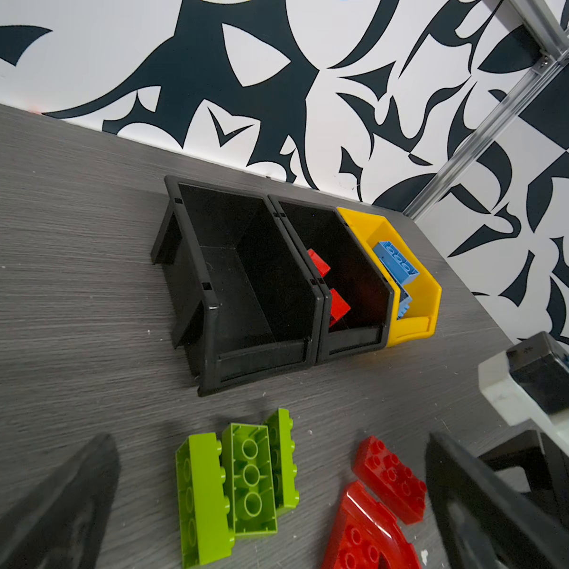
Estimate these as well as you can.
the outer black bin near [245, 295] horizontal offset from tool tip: left 2.2 cm
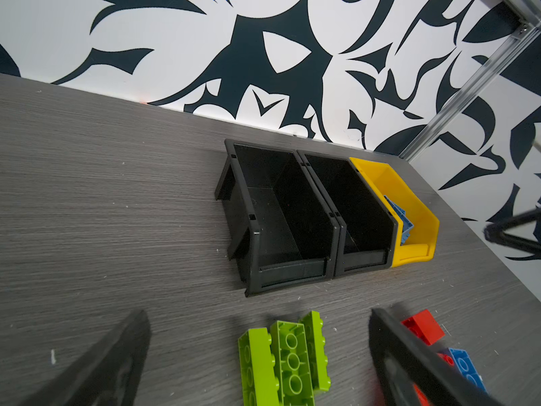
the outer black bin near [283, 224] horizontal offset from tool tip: right 4.6 cm
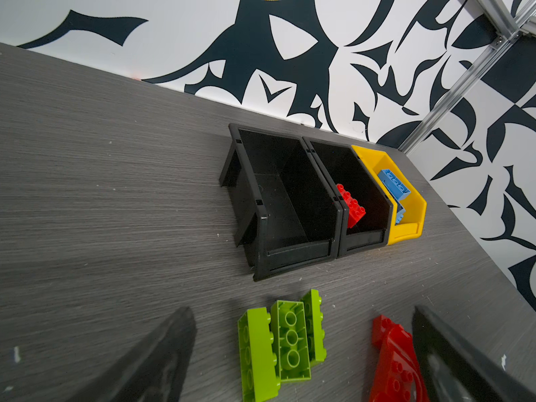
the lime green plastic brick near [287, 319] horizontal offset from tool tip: left 1.2 cm
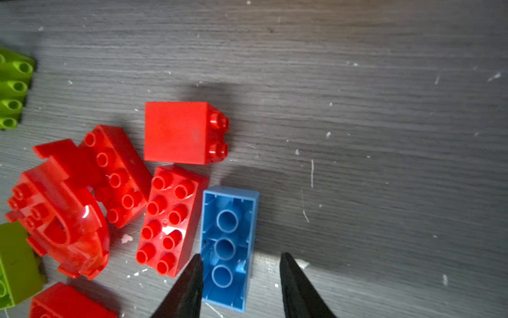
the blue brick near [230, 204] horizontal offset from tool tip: left 1.0 cm
